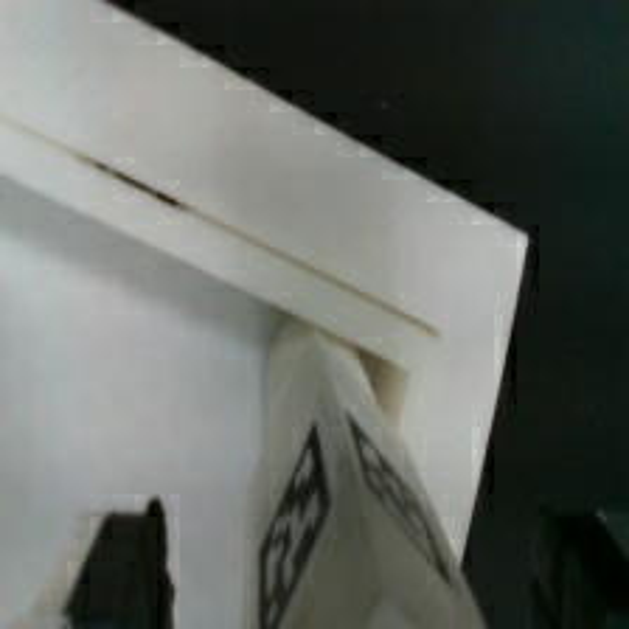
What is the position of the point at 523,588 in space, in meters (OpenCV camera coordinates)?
(0.079, 0.061, 0.172)

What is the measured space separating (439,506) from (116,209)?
0.322 feet

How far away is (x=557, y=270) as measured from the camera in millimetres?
156

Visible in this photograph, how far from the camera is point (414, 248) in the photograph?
0.388 ft

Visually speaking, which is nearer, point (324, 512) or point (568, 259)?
point (324, 512)

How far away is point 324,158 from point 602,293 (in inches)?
4.44

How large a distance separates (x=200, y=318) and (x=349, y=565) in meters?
0.088

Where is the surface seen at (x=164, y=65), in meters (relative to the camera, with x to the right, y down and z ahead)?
(-0.036, -0.032, 0.104)

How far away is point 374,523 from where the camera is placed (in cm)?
6.6

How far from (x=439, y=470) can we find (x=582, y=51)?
9.2 centimetres

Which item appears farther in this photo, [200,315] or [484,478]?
[484,478]

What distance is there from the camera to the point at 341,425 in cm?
8.5

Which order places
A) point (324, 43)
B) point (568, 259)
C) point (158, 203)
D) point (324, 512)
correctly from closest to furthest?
point (324, 512)
point (158, 203)
point (324, 43)
point (568, 259)

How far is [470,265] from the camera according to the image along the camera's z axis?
4.78 inches

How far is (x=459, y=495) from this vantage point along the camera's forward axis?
13.0cm

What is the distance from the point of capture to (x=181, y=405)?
14.2 centimetres

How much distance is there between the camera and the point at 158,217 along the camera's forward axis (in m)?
0.109

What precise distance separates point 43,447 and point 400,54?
0.130m

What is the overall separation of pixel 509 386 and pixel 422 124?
6.2cm

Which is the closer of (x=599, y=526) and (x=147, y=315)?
(x=599, y=526)

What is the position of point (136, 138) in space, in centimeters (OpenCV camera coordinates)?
(-4.4, -2.3, 10.6)

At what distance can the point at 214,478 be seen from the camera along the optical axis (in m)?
0.146

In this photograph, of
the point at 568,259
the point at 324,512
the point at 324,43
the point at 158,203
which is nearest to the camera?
the point at 324,512
